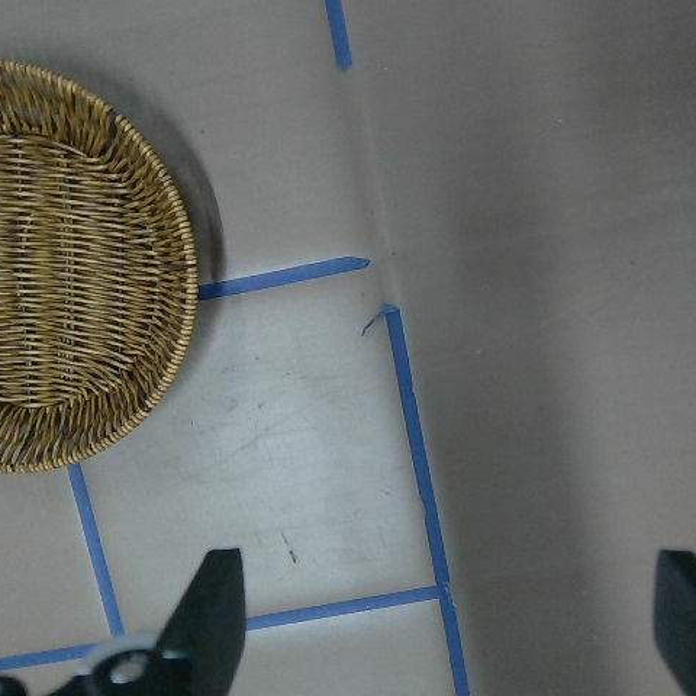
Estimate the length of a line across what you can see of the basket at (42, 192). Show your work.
Real size ≈ 23.9 cm
Opposite edges: (54, 74), (54, 467)
Size in the image = 467 − 74 = 393 px
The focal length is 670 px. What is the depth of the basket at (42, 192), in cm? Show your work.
Depth = focal length × real size ÷ size in the image = 670 × 23.9 ÷ 393 = 40.7 cm
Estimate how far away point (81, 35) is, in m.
0.427
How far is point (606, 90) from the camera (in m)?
0.426
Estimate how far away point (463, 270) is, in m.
0.442
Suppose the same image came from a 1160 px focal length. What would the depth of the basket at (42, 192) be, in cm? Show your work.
Depth = focal length × real size ÷ size in the image = 1160 × 23.9 ÷ 393 = 70.5 cm
